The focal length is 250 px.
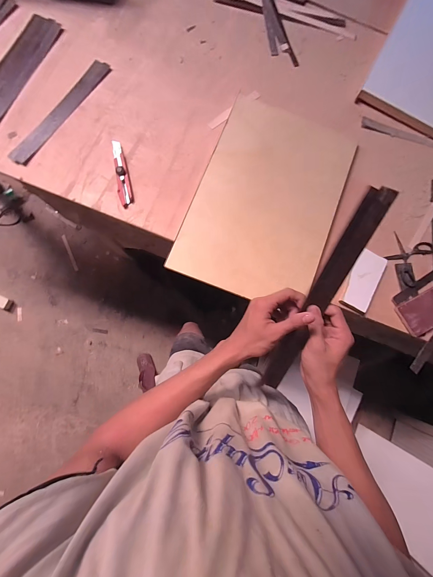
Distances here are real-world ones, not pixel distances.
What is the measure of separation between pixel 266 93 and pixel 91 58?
461 millimetres

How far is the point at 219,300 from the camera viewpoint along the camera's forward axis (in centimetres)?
138.1

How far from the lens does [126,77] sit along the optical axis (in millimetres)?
648

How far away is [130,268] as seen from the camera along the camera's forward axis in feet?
4.54

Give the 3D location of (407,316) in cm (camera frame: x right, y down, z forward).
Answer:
(44.4, 6.5, 58.6)

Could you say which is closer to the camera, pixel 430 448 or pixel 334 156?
pixel 334 156

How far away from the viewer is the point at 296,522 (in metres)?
0.21

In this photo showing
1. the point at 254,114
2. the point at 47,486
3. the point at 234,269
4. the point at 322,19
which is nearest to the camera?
the point at 47,486

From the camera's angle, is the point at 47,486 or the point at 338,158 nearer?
the point at 47,486

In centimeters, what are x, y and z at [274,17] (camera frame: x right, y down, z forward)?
(16.1, -75.6, 70.0)

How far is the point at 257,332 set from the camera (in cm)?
35.9

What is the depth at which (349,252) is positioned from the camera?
0.33 metres

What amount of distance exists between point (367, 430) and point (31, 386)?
5.697 feet

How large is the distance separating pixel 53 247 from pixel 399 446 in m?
2.03

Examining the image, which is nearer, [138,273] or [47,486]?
[47,486]

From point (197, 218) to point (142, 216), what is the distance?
135 millimetres

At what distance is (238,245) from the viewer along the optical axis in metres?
0.60

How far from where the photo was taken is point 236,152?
635 millimetres

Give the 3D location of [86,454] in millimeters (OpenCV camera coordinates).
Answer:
(-159, 203, 307)

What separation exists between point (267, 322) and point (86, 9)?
96.2 centimetres

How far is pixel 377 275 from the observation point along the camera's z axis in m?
0.60

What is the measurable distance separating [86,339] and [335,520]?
1.36 metres

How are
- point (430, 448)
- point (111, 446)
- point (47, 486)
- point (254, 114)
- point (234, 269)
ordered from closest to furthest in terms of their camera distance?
point (47, 486) < point (111, 446) < point (234, 269) < point (254, 114) < point (430, 448)
